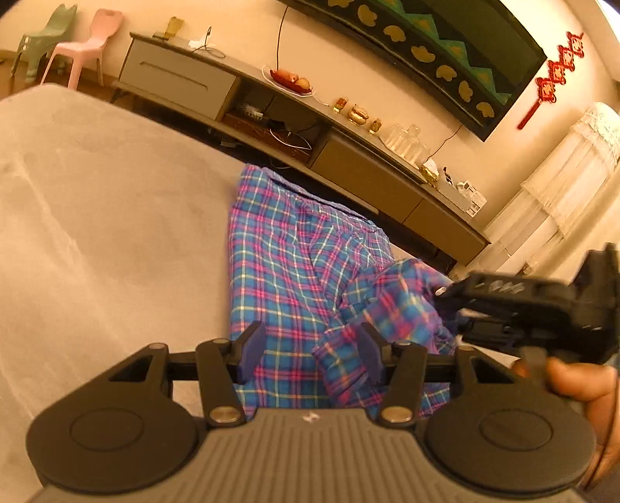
[request] How much further away from here is point (247, 90) than point (165, 302) (centimeters)? Roughly is fine. Write numbers in words.
[reply] one hundred nine centimetres
[request] How much distance separates the camera from the pale desk near (97, 232) (centimeters)? Roughly is fine. Write numbers in words.
[reply] seventeen centimetres
[request] What depth does the camera see point (543, 151) at (centimeters)? Roughly is fine. Write numbers in words.
[reply] one hundred forty-three centimetres
[request] Checking: how far is point (543, 151) from the pale desk near (97, 232) (centimeters)? Roughly is fine. Write numbers in words.
[reply] two hundred thirty-three centimetres
[request] How far is point (247, 90) to point (277, 17) (centimeters)? Roughly is fine. Write numbers in words.
[reply] forty-eight centimetres
[request] What's the depth to point (277, 17) (centimeters)? Roughly is fine. Write numbers in words.
[reply] one hundred eleven centimetres
[request] Next, the distance between point (415, 31) and point (195, 112). Answer in centimeters. Roughly is fine. Write numbers in words.
[reply] one hundred nineteen centimetres
[request] what depth is point (415, 31) at
Answer in centimeters. Roughly is fine. Write numbers in words.
[reply] one hundred six centimetres
